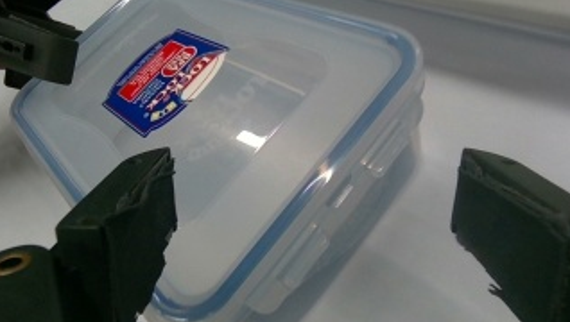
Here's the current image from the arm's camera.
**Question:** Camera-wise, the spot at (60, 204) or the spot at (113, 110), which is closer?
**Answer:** the spot at (113, 110)

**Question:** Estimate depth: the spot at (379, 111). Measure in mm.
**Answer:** approximately 123mm

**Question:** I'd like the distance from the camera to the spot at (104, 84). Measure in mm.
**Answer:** approximately 183mm

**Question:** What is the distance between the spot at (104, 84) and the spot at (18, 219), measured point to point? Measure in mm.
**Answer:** approximately 151mm

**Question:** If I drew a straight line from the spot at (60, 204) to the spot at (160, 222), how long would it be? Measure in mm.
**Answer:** approximately 218mm

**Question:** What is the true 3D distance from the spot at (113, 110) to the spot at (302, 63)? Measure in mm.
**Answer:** approximately 86mm

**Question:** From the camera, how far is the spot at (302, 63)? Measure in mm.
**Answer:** approximately 144mm

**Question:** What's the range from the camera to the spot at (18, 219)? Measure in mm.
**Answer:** approximately 267mm

